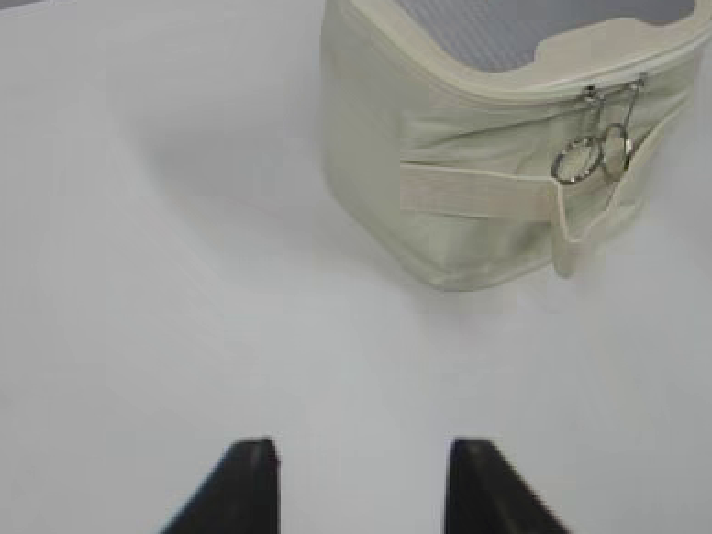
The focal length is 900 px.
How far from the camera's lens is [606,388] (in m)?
0.434

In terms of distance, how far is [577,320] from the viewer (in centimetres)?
46.4

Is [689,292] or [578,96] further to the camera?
[689,292]

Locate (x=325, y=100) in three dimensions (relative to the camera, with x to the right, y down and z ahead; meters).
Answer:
(-0.016, -0.089, 0.477)

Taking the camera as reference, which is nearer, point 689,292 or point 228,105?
point 689,292

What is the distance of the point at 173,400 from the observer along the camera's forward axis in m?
0.421

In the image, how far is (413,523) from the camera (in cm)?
38.2

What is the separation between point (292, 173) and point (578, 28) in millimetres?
194

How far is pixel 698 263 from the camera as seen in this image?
49.4cm

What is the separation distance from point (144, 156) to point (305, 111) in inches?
4.25

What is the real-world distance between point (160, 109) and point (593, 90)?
0.961 ft

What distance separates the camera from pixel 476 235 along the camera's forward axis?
1.456 ft

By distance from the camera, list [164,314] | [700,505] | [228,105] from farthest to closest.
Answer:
[228,105] > [164,314] > [700,505]

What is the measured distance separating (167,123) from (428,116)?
8.91 inches

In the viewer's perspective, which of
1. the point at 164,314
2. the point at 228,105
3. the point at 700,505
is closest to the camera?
the point at 700,505

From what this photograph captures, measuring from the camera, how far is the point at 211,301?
46.5 cm

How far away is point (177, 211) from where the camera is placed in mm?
511

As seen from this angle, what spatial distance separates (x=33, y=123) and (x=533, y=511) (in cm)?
52.6

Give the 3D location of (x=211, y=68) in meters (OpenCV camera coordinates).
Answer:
(-0.098, -0.134, 0.608)

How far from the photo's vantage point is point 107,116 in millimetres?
568

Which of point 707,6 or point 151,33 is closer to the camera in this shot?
point 707,6

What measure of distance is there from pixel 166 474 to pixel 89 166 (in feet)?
0.720

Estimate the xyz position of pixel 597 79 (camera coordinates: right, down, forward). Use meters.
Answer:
(0.104, -0.081, 0.393)
